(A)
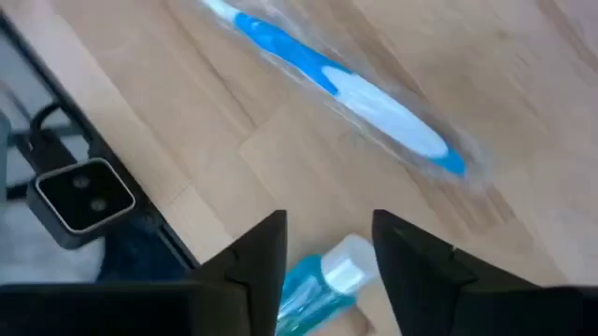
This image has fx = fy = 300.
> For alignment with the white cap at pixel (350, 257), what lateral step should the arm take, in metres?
right 0.017 meters
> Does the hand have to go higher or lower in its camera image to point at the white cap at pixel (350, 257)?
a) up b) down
b
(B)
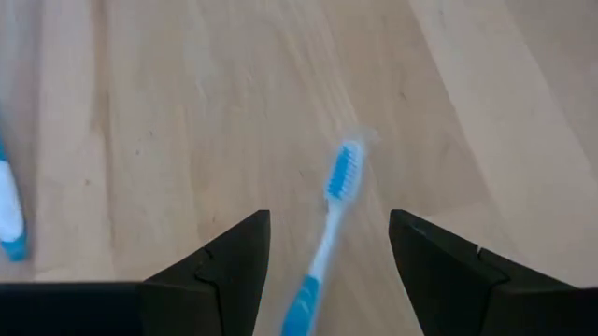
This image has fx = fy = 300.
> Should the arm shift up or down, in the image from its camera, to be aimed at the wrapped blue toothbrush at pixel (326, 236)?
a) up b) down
b
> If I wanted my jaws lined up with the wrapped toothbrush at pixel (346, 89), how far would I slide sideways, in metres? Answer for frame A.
right 0.009 meters
